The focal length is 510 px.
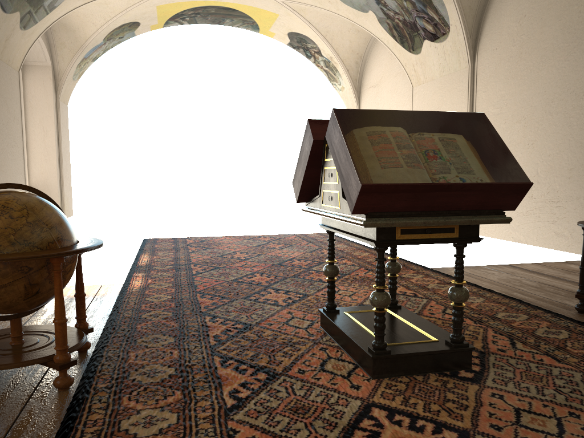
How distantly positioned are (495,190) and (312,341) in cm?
203

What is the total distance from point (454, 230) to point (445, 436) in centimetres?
145

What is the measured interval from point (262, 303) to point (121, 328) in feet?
5.34

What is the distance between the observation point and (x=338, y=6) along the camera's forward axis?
51.1ft

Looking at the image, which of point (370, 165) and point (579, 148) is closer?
point (370, 165)

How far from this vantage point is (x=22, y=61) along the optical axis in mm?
13048

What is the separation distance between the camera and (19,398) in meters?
3.40

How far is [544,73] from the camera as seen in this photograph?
10.2 meters

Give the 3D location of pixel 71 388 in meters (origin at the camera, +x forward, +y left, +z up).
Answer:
(3.57, 1.56, -1.12)

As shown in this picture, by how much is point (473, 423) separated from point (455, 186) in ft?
4.81

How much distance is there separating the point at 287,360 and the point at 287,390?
0.55 metres

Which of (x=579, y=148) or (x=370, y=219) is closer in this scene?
(x=370, y=219)

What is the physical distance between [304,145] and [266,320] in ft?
6.01

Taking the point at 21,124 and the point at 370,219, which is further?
the point at 21,124

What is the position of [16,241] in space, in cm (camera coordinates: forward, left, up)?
(338, 184, -8)

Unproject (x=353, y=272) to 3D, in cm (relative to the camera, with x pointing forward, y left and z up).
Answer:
(769, -93, -66)

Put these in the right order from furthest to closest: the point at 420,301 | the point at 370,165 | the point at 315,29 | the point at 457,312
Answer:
the point at 315,29
the point at 420,301
the point at 457,312
the point at 370,165

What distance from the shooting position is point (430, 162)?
343 cm

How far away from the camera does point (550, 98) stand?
1008 centimetres

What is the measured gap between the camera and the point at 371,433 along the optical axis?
287 cm

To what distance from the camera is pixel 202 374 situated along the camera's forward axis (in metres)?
3.73

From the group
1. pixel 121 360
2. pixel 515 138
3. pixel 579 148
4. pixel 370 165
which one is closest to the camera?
pixel 370 165

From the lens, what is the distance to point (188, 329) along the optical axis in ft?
15.9
